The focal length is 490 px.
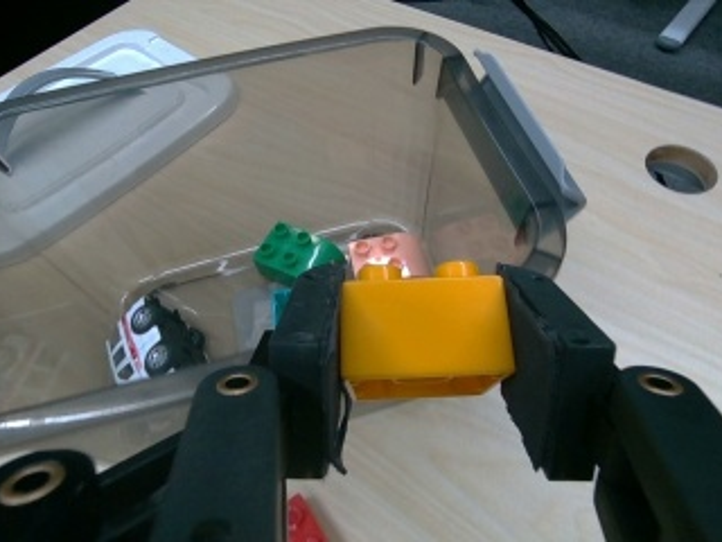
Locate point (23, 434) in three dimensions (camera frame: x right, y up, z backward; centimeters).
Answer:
(-9.7, -4.7, -14.4)

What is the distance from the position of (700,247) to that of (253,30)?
0.423 meters

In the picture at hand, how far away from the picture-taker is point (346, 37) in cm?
24.3

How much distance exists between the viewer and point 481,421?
0.856 ft

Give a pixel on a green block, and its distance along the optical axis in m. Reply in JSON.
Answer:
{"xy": [289, 249], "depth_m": 0.303}

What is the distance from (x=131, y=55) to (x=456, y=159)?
1.187 feet

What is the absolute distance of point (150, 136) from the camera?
0.254 metres

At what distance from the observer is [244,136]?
0.272m

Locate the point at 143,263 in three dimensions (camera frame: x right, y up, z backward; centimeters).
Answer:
(-14.1, 0.5, -32.2)

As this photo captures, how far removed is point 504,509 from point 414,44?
0.231 m

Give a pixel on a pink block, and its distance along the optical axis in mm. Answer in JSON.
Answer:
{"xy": [386, 249], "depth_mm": 295}

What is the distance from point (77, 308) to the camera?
0.288 meters

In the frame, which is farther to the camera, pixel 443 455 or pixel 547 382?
pixel 443 455

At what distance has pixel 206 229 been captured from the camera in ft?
1.045

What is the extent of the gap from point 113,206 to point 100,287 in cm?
5.8

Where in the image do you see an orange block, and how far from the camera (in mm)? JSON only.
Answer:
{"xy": [427, 328], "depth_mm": 93}

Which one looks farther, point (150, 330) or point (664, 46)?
point (664, 46)

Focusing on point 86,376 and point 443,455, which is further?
point 86,376

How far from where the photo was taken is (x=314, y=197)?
32.0cm

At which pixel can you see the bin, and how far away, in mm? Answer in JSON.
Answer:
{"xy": [488, 102], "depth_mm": 209}

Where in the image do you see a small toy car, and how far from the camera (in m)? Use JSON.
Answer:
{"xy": [150, 333], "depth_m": 0.251}

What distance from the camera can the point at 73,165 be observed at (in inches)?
9.84
